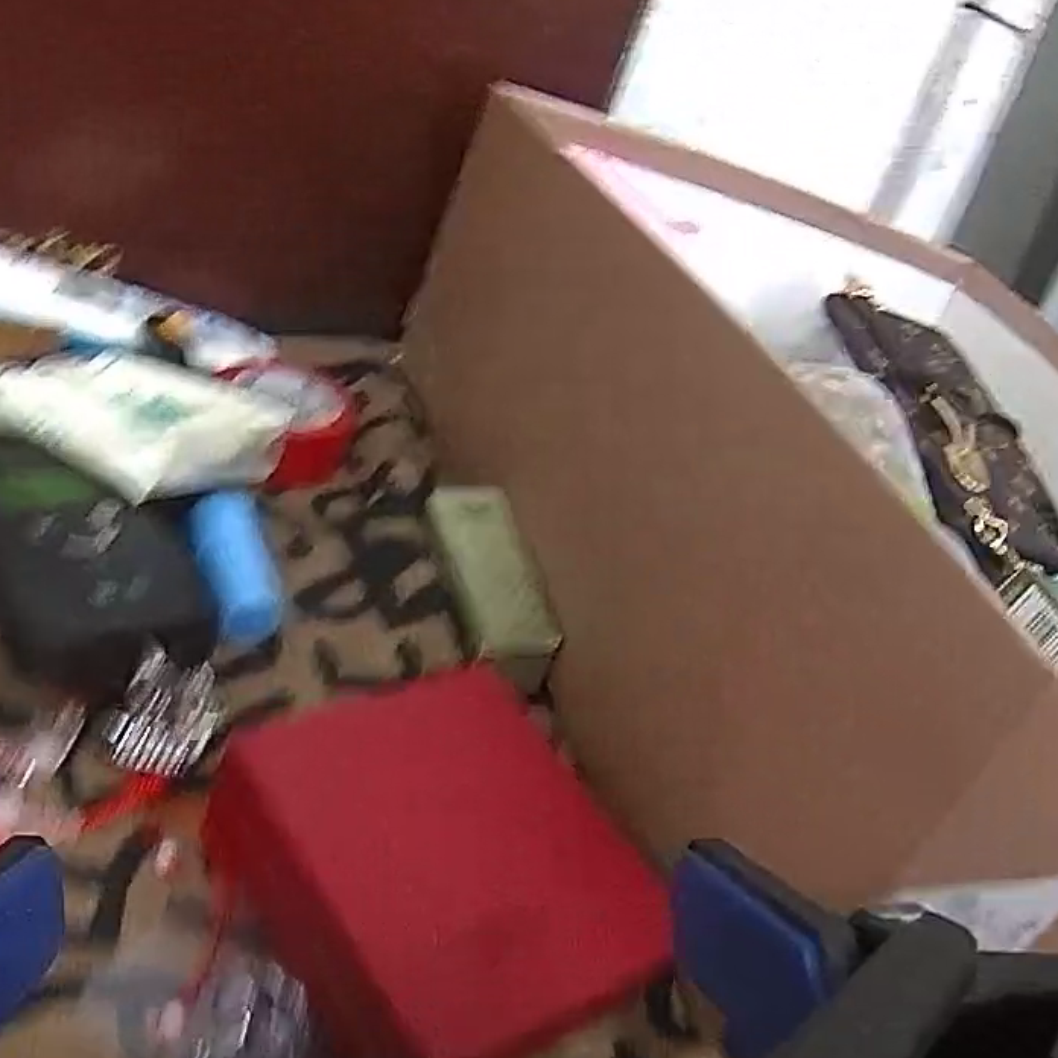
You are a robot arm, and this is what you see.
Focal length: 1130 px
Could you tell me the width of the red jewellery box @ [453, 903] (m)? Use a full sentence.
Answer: The breadth of the red jewellery box @ [453, 903] is about 0.073m.
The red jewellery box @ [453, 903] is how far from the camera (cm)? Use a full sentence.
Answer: The camera sees the red jewellery box @ [453, 903] at a depth of 21.0cm.
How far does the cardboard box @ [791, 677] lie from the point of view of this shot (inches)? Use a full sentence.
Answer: The cardboard box @ [791, 677] has a depth from the camera of 8.5in.
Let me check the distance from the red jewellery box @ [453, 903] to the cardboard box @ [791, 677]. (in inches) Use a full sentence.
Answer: Going straight from the red jewellery box @ [453, 903] to the cardboard box @ [791, 677] covers 3.2in.
